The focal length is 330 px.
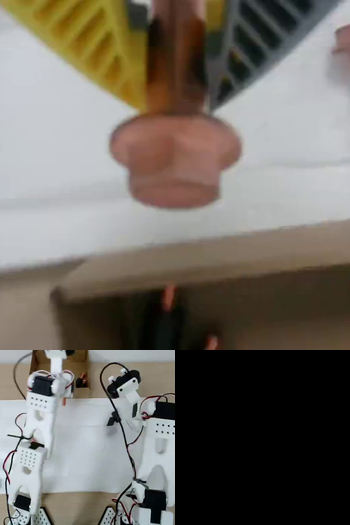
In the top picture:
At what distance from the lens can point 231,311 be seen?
279mm

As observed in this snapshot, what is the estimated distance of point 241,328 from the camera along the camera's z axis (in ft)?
0.902

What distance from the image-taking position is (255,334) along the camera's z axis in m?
0.273

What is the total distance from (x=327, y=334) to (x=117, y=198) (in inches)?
8.41

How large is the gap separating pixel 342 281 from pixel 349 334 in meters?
0.042

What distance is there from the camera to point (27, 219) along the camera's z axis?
1.021ft

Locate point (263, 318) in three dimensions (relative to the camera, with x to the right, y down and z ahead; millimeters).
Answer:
(75, 121, 275)

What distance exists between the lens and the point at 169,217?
11.82 inches

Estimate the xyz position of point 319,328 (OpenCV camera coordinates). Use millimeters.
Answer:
(120, 128, 269)

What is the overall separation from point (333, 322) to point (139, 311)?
0.163 m

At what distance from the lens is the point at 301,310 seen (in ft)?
0.899

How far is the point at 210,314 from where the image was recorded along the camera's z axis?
0.280m

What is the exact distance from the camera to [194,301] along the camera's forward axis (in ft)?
0.931

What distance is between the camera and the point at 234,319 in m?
0.277

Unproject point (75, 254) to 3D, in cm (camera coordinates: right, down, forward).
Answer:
(-8.9, 7.1, 30.2)
